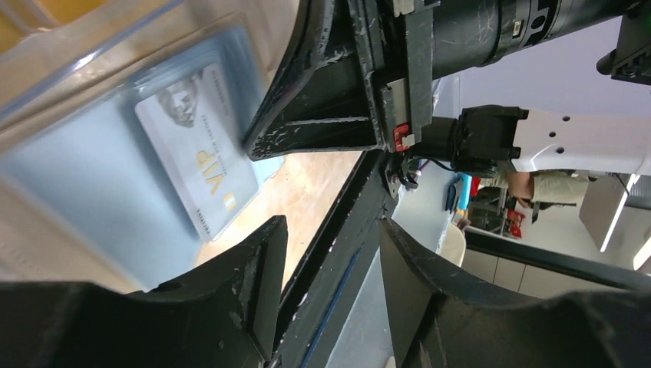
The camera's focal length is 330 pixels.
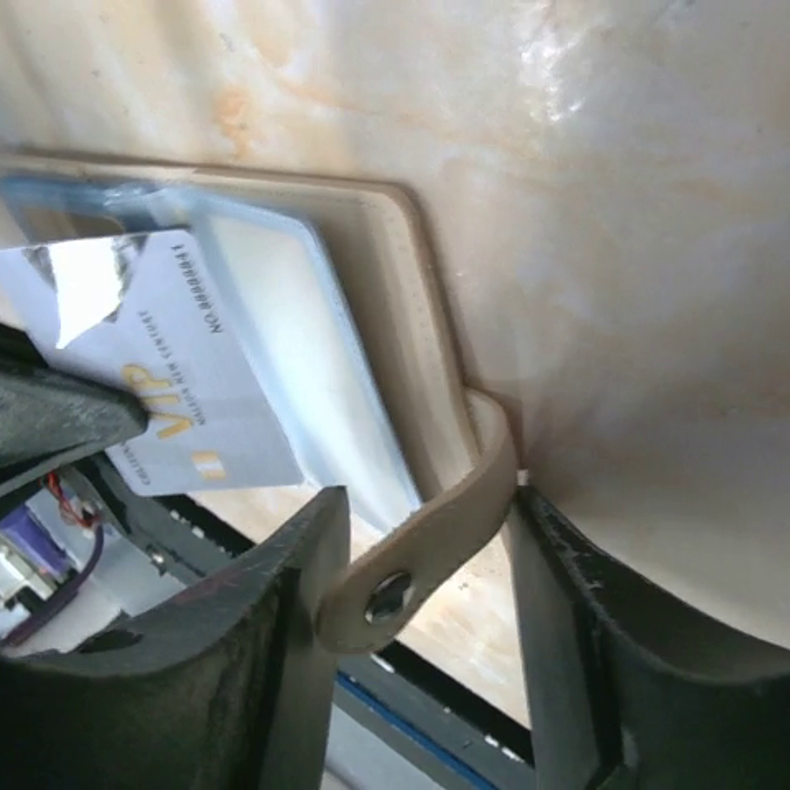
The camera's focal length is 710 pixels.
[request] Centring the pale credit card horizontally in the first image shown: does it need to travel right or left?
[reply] Right.
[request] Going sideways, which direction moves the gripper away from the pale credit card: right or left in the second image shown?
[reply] Right.
